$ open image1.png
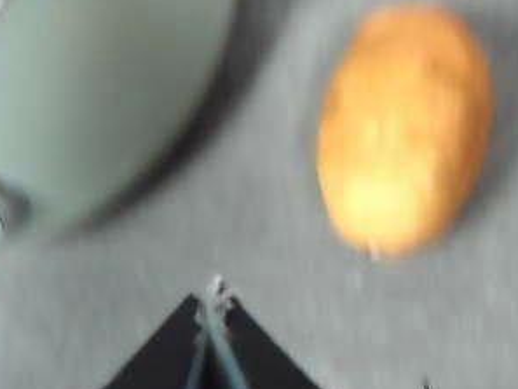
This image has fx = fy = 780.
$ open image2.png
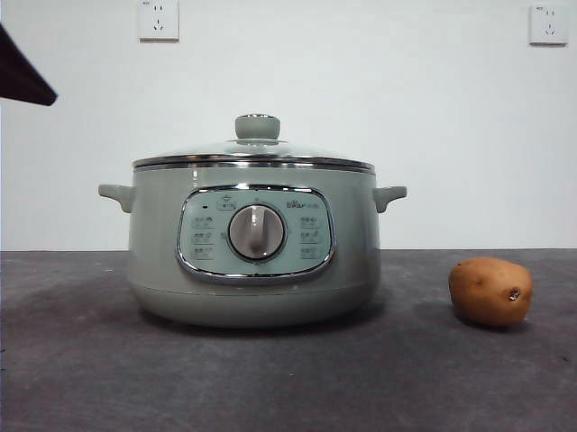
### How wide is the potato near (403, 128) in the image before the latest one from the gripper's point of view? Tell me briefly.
59 millimetres, roughly.

